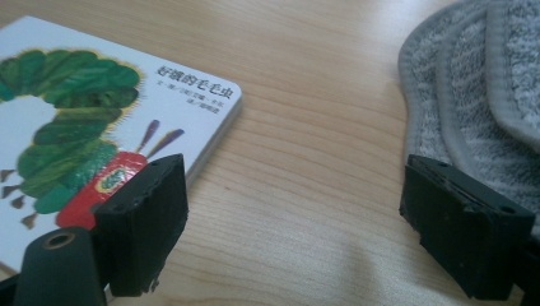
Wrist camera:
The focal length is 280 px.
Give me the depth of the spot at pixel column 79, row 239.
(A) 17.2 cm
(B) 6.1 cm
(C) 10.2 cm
B
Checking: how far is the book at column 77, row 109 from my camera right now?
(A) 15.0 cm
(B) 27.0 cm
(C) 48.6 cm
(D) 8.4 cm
A
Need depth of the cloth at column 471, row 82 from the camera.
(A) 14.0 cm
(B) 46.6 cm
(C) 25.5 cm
A
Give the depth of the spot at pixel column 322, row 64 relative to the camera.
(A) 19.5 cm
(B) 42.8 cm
A
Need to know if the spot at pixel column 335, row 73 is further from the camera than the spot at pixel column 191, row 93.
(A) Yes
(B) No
A
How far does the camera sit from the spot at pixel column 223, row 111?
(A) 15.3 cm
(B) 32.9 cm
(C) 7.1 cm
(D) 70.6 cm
A
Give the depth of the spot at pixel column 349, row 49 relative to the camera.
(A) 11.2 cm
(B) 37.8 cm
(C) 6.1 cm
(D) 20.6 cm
D
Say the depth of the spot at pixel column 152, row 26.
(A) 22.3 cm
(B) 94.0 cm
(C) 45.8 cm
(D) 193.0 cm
A
